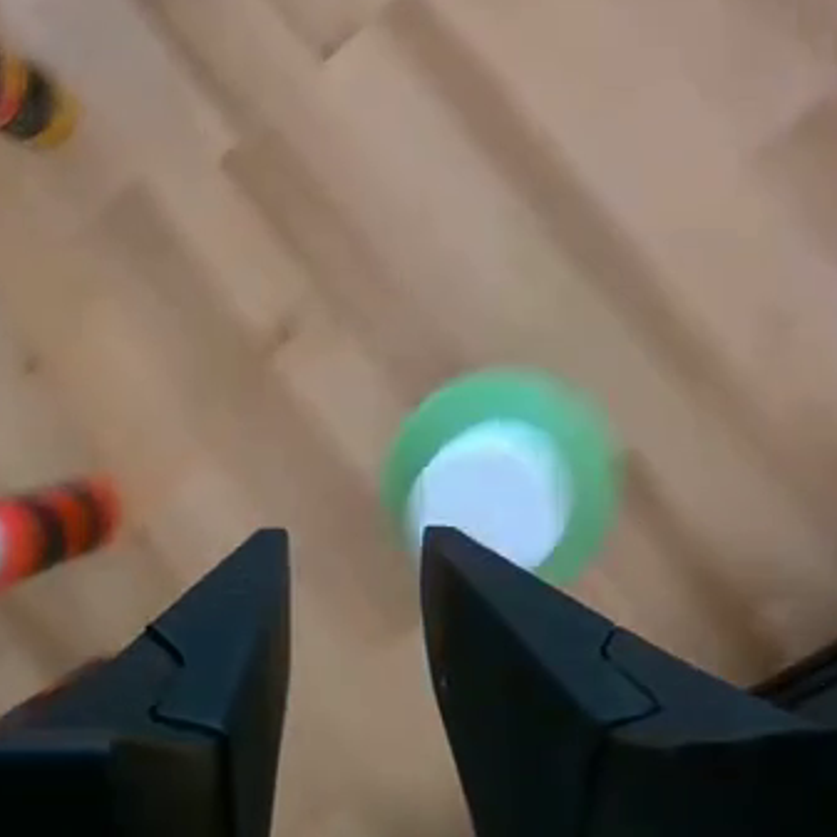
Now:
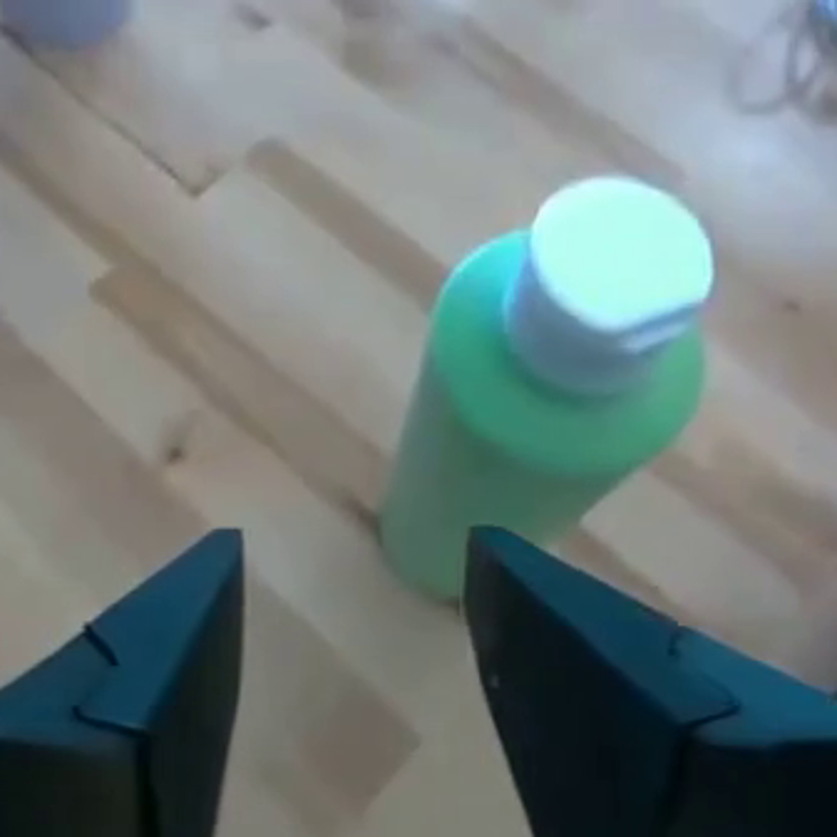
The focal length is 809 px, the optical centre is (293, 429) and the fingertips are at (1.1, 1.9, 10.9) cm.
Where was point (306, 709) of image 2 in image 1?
[363, 557]
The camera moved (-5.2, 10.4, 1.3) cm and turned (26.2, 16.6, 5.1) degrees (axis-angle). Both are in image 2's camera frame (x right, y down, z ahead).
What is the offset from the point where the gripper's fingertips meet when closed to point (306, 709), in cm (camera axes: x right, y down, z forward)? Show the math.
Same point in image 1: (363, 557)
Lens distortion: small
Corrected for the turn = (363, 557) rotated by (-26.2, -16.6, -5.1) degrees = (145, 1011)
Shift in y = 1011 − 709 = 302 px
Pixels from centre = 1011 − 429 = 582 px
Depth = (focal length × move down − pixels from centre × move ahead) / shift = (809 × 10.4 − 582 × 1.3) / 302 = (8413.6 − 756.6) / 302 = 7657 / 302 = 25.4 cm
Right of the camera = (x − centre x) × depth / focal length = (306 − 293) × 25.4 / 809 = 0.4 cm
Down from the camera = (y − centre y) × depth / focal length = (709 − 429) × 25.4 / 809 = 8.8 cm
From the fingertips = (right, down, depth) − fingertips = (0.4, 8.8, 25.4) − (1.1, 1.9, 10.9) = (-0.7, 6.9, 14.5) cm
If I closed now, would that point be between the fingertips? no
